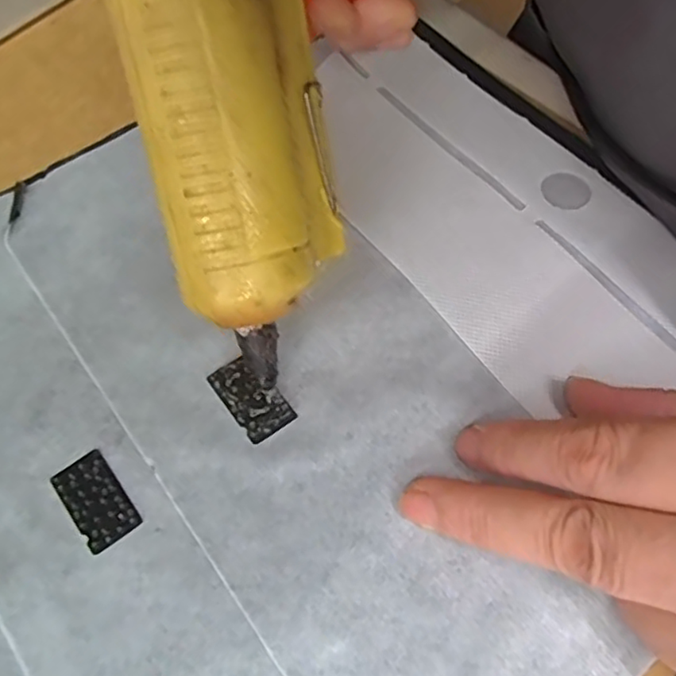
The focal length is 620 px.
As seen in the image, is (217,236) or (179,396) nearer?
(217,236)

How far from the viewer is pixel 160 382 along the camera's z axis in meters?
0.20

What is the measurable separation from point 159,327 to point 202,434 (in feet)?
0.14

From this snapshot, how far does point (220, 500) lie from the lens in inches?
7.12

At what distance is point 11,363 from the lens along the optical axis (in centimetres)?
20.6

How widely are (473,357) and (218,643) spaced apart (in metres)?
0.11

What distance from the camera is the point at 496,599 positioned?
164 mm

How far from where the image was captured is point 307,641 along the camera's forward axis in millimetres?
161

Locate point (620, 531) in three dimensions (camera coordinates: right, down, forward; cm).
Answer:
(6.3, 4.3, 13.4)

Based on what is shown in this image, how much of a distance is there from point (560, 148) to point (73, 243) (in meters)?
0.19

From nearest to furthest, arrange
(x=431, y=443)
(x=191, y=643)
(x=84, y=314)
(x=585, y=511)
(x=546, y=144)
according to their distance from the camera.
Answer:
(x=585, y=511) → (x=191, y=643) → (x=431, y=443) → (x=84, y=314) → (x=546, y=144)

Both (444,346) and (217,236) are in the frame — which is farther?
(444,346)

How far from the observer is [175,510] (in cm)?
18.1

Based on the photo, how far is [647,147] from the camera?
20.6cm

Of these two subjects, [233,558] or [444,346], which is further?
[444,346]

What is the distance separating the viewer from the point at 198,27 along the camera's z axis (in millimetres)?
150

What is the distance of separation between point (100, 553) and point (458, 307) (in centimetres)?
13.4

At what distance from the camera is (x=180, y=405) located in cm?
19.6

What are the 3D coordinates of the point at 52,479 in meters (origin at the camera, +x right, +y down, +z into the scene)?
(-0.086, 0.043, 0.186)

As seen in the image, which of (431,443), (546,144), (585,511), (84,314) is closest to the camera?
(585,511)

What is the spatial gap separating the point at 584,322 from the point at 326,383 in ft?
0.29

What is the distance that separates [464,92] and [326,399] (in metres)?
0.15

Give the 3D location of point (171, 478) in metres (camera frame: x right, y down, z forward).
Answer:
(-0.050, 0.042, 0.184)
